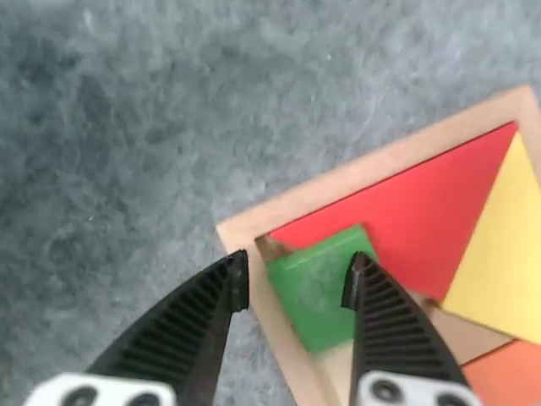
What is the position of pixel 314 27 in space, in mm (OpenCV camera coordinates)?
(17, -61, 138)

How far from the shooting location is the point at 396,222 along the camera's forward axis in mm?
137

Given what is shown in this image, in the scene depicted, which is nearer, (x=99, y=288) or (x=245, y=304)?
(x=245, y=304)

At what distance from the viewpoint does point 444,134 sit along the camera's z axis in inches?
5.39

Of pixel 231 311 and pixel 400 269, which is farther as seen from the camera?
pixel 400 269

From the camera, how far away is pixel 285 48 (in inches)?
5.44

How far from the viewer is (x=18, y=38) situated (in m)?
0.13

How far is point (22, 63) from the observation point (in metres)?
0.14

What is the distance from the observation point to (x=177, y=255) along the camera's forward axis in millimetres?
143

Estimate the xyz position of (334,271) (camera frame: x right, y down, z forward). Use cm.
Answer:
(2.4, 2.6, 13.5)

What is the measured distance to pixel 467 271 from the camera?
0.14 meters

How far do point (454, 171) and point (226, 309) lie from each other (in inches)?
3.63

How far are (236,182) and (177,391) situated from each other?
0.08 m

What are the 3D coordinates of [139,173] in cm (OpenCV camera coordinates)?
(-4.6, -0.9, 14.0)

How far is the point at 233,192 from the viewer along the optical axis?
0.465 feet

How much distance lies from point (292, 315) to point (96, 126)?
97 millimetres

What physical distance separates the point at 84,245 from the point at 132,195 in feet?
0.08

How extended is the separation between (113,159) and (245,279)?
0.215ft

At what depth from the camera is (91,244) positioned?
14.1 cm
